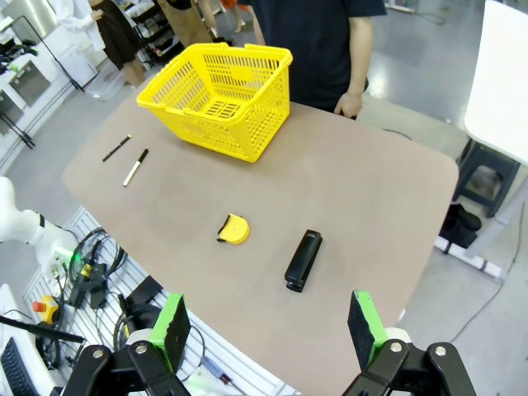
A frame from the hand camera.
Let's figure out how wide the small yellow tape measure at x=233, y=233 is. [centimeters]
6 cm.
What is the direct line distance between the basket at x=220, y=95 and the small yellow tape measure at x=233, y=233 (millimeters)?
487 mm.
